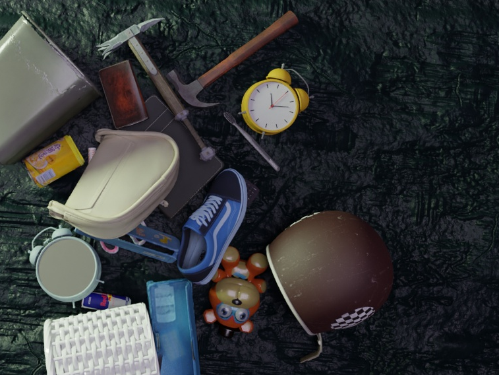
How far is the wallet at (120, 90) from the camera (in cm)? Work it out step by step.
Edges: (114, 64), (133, 124)
Real size ≈ 12.4 cm
Apparent size = sqrt((133 - 114)^2 + (124 - 64)^2) = 63 px
Focal length ≈ 600 px
Depth = focal length * real size / apparent size = 600 * 12.4 / 63 = 118.1 cm
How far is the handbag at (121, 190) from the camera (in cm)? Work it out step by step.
Edges: (157, 132), (88, 234)
Real size ≈ 23.5 cm
Apparent size = sqrt((157 - 88)^2 + (234 - 132)^2) = 123 px
Depth = focal length * real size / apparent size = 600 * 23.5 / 123 = 114.6 cm
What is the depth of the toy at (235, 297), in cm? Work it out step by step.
Edges: (256, 252), (228, 337)
Real size ≈ 17.7 cm
Apparent size = sqrt((256 - 228)^2 + (337 - 252)^2) = 89 px
Depth = focal length * real size / apparent size = 600 * 17.7 / 89 = 119.3 cm
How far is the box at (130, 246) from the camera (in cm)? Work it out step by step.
Edges: (75, 229), (176, 261)
Real size ≈ 20.6 cm
Apparent size = sqrt((176 - 75)^2 + (261 - 229)^2) = 106 px
Depth = focal length * real size / apparent size = 600 * 20.6 / 106 = 116.6 cm
